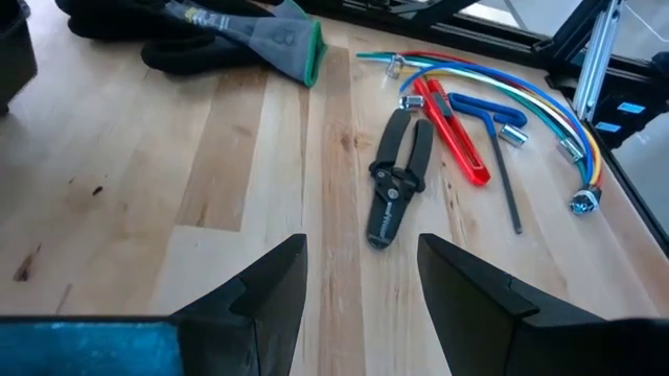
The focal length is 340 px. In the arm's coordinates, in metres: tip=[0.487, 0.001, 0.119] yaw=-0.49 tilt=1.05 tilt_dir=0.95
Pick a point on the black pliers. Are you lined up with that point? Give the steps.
Black pliers: at (398, 183)
Where the gripper would land if it went straight down: (310, 349)
Gap right in the picture ≈ 0.068 m
Gap up in the picture ≈ 0.135 m
Picture right, in the arm's axes = (cos(yaw), sin(yaw)) = (cos(-0.49), sin(-0.49)) = (0.882, -0.471)
Picture up, in the arm's axes = (-sin(yaw), cos(yaw)) = (0.471, 0.882)
Move = gap right × picture right + gap up × picture up = 0.068 × (0.882, -0.471) + 0.135 × (0.471, 0.882) = (0.124, 0.087) m
Goal = tip + move = (0.487, 0.001) + (0.124, 0.087) = (0.611, 0.088) m
Length of the move = √(0.124² + 0.087²) = 0.151 m
Lined up (within 0.02 m)? 0.151 ≥ 0.02, so no
